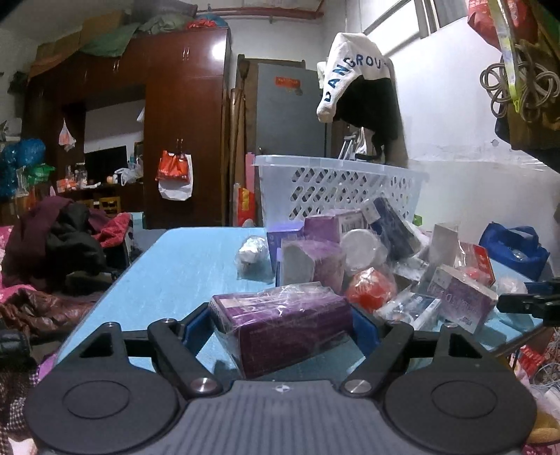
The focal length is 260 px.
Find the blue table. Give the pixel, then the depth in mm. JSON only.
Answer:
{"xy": [189, 259], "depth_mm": 319}

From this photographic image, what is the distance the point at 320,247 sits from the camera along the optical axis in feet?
0.681

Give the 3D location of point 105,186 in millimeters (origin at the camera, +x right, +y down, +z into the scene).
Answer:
(-1784, -635, 2183)

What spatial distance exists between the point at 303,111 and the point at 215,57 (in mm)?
1093

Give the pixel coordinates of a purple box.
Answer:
[290, 322]

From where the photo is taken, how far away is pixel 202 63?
6.395 feet

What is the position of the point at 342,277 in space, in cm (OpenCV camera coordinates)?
(5.4, 2.5, 22.3)

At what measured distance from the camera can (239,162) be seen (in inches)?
103.16

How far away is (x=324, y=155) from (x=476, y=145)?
83.35 inches

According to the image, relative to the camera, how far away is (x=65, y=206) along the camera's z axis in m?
0.831

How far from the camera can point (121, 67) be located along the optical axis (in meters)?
1.801

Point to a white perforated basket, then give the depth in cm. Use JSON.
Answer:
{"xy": [336, 189], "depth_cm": 35.5}

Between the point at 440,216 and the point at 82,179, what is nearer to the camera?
the point at 440,216

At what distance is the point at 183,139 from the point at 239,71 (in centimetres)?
112.2

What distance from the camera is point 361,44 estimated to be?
1.112m

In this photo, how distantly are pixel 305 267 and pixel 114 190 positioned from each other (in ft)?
8.859

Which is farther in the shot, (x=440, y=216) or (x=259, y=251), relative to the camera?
(x=440, y=216)

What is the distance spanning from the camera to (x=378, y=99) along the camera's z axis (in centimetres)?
121.7

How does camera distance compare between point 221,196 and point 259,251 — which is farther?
point 221,196

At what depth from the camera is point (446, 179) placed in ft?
3.082
